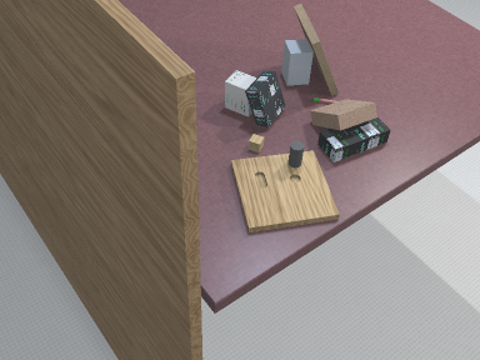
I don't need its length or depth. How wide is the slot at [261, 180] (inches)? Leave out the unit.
0.7
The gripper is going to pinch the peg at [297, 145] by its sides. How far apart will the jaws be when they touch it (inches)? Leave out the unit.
1.0
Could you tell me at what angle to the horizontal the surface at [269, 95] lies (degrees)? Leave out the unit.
68
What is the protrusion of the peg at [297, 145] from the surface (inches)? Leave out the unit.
1.8
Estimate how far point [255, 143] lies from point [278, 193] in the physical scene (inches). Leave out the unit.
4.8
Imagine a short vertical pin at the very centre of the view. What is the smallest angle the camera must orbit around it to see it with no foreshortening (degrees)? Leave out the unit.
47
